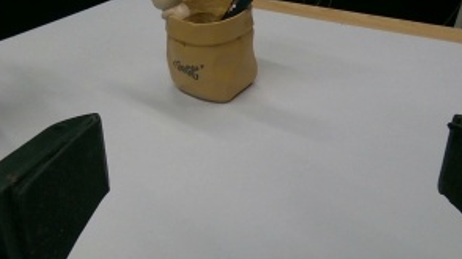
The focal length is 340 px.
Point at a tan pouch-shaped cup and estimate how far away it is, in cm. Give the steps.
Pixel: (212, 66)
Edges: (167, 48), (252, 48)
Apparent size = 252 - 167 = 85 px
Physical size ~ 7.6 cm
Depth = focal length * physical size / apparent size = 340 * 7.6 / 85 = 30.4 cm
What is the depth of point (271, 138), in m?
0.264
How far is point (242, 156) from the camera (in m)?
0.251
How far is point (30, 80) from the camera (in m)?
0.374
